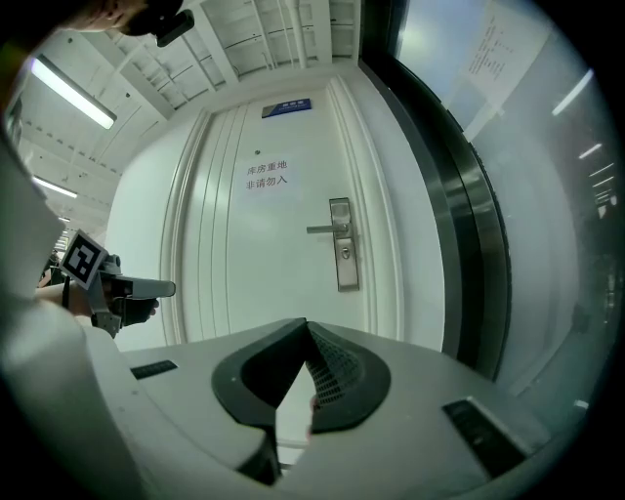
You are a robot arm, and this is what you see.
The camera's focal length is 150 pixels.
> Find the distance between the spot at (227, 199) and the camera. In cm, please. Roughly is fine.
60 centimetres
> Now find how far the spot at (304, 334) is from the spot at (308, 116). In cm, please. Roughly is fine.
96 centimetres
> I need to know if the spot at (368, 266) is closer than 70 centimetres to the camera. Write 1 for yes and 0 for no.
1
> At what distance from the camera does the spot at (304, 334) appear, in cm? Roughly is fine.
10 centimetres
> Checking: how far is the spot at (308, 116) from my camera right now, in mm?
653 millimetres
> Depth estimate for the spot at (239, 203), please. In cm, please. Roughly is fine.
59 centimetres
